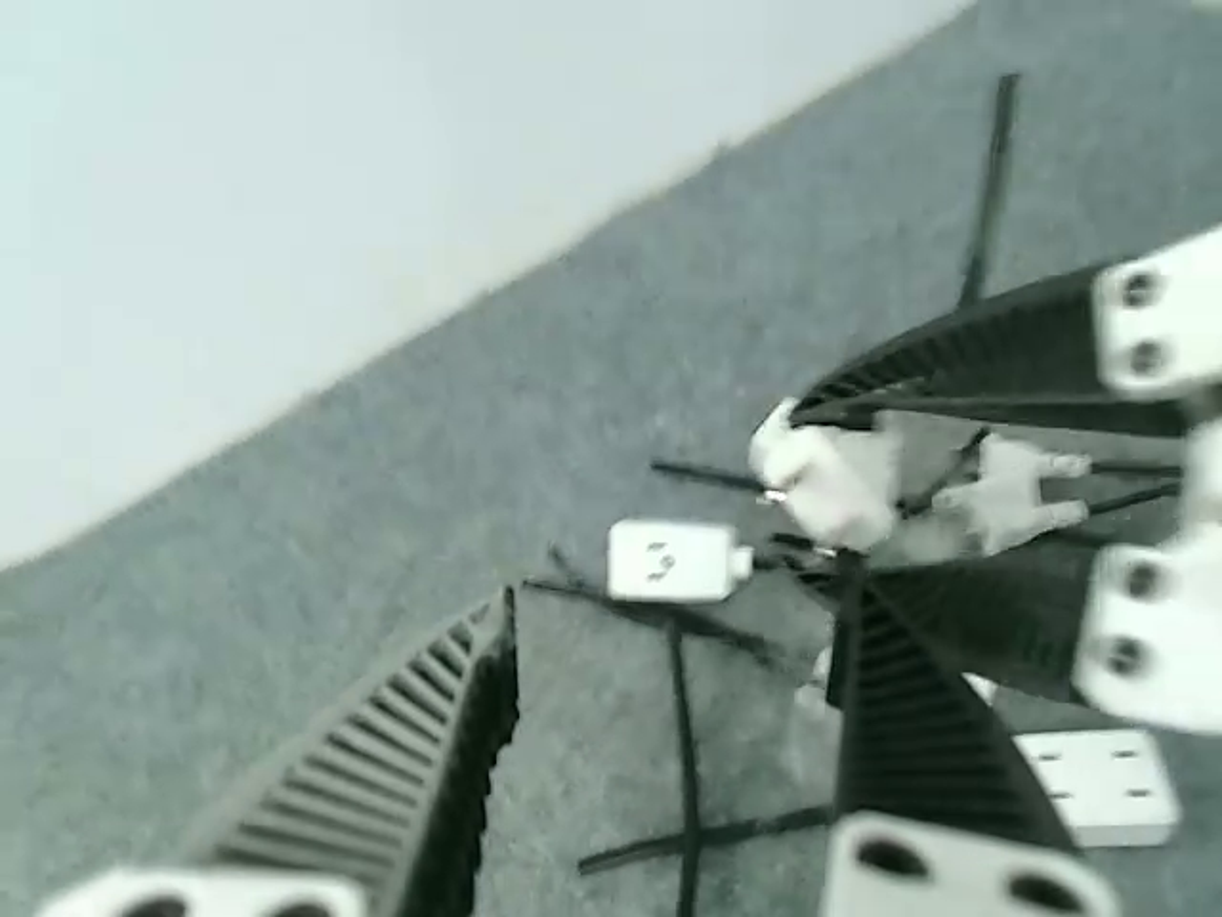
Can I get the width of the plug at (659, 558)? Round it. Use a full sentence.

The true width of the plug at (659, 558) is 0.03 metres.

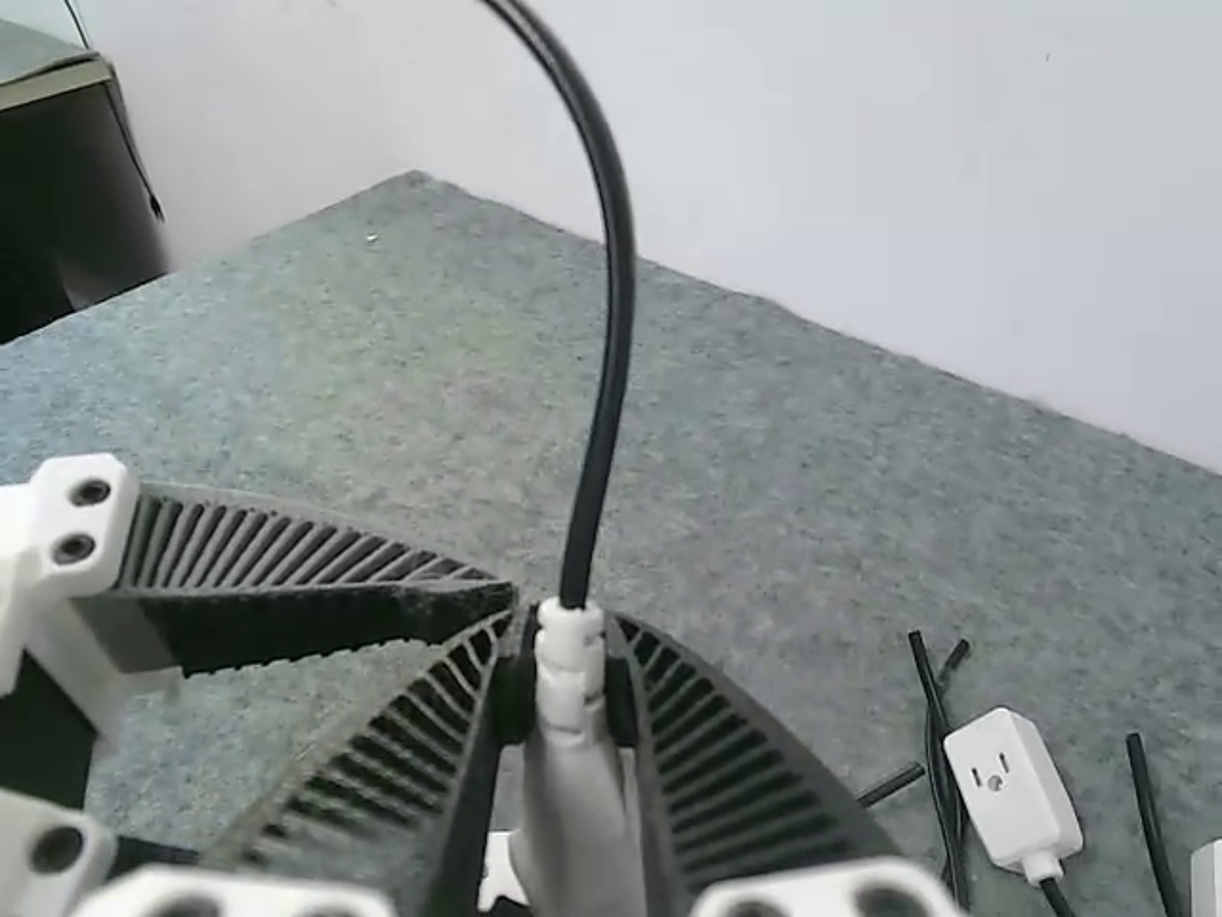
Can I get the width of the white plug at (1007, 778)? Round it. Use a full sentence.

The true width of the white plug at (1007, 778) is 0.03 metres.

